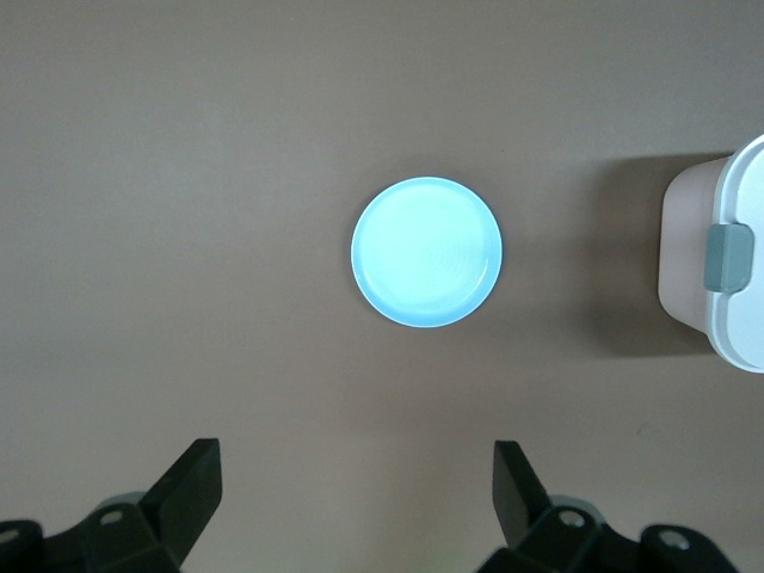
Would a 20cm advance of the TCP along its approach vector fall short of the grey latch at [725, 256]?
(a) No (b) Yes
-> b
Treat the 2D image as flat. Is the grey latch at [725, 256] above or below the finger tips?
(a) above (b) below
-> a
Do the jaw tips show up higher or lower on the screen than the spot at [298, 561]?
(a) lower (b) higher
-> b
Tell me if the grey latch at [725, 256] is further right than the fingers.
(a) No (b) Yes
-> b
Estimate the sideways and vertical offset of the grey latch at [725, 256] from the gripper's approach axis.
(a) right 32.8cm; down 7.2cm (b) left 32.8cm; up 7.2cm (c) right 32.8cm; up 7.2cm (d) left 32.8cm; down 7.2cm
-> c
